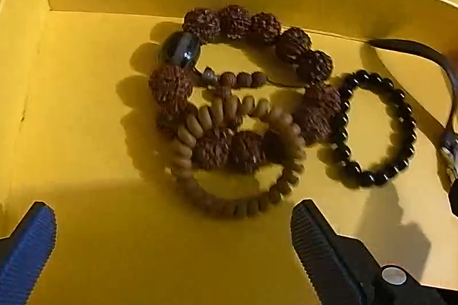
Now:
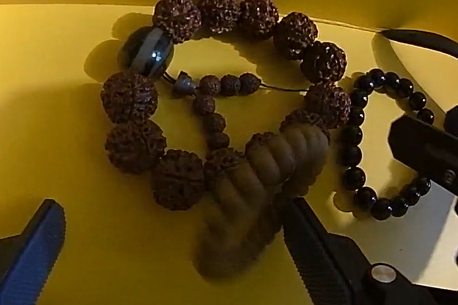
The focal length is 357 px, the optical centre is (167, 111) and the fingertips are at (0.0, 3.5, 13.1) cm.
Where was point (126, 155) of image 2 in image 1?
[165, 127]
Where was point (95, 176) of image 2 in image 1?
[138, 146]
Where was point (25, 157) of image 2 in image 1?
[80, 133]
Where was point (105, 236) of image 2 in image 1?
[143, 196]
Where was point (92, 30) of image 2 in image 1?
[134, 34]
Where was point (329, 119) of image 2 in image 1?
[324, 111]
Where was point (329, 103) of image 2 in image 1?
[323, 98]
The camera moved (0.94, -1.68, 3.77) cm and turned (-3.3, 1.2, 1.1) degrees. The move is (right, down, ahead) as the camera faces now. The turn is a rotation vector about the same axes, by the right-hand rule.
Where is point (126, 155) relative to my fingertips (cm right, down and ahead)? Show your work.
Match in image 1: (165, 127)
Lens distortion: small
With the camera's turn undone = (165, 127) rotated by (3.3, -1.2, -1.1) degrees = (158, 107)
Parallax in y = 107 − 155 = -48 px
Pixels from centre = 107 − 111 = -4 px
Depth = (focal length × move down − pixels from centre × move ahead) ÷ parallax = (357 × (-1.68) − (-4) × 3.77) ÷ (-48) = (-599.76 − (-15.08)) ÷ (-48) = -584.68 ÷ (-48) = 12.2 cm
Right of the camera = (x − centre x) × depth ÷ focal length = (126 − 167) × 12.2 ÷ 357 = -1.4 cm
Down from the camera = (y − centre y) × depth ÷ focal length = (155 − 111) × 12.2 ÷ 357 = 1.5 cm
Offset = (right, down, depth) − fingertips = (-1.4, 1.5, 12.2) − (0.0, 3.5, 13.1) = (-1.4, -2.0, -0.9) cm
If I closed now, would that point be between the fingertips? no
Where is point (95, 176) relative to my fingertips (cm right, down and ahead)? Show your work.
Match in image 1: (138, 146)
Lens distortion: small
With the camera's turn undone = (138, 146) rotated by (3.3, -1.2, -1.1) degrees = (131, 126)
Parallax in y = 126 − 176 = -50 px
Pixels from centre = 126 − 111 = 15 px
Depth = (focal length × move down − pixels from centre × move ahead) ÷ parallax = (357 × (-1.68) − 15 × 3.77) ÷ (-50) = (-599.76 − 56.55) ÷ (-50) = -656.31 ÷ (-50) = 13.1 cm
Right of the camera = (x − centre x) × depth ÷ focal length = (95 − 167) × 13.1 ÷ 357 = -2.6 cm
Down from the camera = (y − centre y) × depth ÷ focal length = (176 − 111) × 13.1 ÷ 357 = 2.4 cm
Offset = (right, down, depth) − fingertips = (-2.6, 2.4, 13.1) − (0.0, 3.5, 13.1) = (-2.6, -1.1, 0.0) cm
If I closed now, would that point be between the fingertips? maybe
